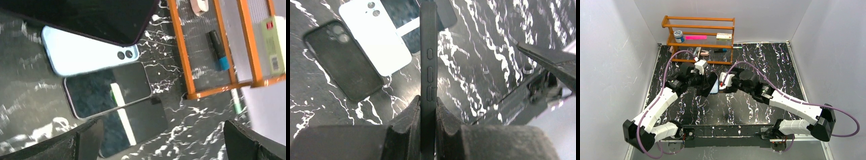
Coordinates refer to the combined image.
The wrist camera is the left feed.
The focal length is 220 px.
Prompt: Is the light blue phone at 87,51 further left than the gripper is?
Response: yes

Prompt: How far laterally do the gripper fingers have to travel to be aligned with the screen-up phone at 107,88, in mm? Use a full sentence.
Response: In the left-right direction, the screen-up phone at 107,88 is displaced from the claw by 102 mm left.

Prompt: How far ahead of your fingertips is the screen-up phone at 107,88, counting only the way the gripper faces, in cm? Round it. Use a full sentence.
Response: To be level with the screen-up phone at 107,88, the gripper must still advance 16 cm.

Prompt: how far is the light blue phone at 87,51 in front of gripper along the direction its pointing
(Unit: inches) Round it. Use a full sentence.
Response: To be level with the light blue phone at 87,51, the gripper must still advance 8 in.

